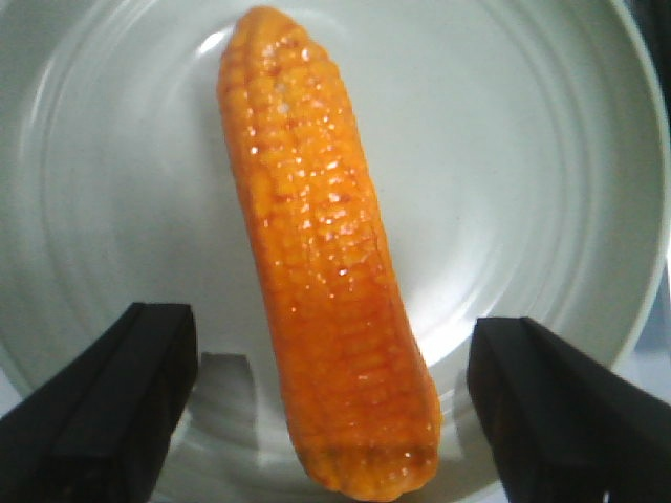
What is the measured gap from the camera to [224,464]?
0.15 m

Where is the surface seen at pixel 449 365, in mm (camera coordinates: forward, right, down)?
(168, 37, 45)

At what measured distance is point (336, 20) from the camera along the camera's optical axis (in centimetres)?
16.4

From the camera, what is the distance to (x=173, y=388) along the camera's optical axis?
94 mm

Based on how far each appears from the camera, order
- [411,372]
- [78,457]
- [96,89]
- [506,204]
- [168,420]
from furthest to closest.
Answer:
1. [506,204]
2. [96,89]
3. [411,372]
4. [168,420]
5. [78,457]

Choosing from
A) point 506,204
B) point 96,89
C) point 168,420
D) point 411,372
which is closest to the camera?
point 168,420

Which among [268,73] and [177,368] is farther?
[268,73]

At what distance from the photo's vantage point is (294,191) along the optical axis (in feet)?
0.41

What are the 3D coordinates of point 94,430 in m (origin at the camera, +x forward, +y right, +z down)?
(0.072, -0.033, 0.028)

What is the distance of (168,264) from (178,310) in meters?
0.06

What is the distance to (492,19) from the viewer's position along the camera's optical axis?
0.554ft

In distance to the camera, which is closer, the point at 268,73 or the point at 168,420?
the point at 168,420

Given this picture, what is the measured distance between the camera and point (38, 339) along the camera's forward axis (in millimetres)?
139

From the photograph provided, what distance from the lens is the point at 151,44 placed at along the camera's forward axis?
0.15 meters

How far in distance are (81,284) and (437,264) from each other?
109mm

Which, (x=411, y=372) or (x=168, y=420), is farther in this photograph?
(x=411, y=372)

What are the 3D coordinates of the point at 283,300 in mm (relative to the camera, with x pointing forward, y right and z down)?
(125, -13, 17)

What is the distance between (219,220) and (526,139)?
0.10m

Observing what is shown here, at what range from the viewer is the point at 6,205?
0.459ft

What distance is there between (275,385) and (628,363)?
0.12 m

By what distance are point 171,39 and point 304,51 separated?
4.8 centimetres

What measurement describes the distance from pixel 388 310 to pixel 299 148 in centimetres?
4.6

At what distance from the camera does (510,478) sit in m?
0.08
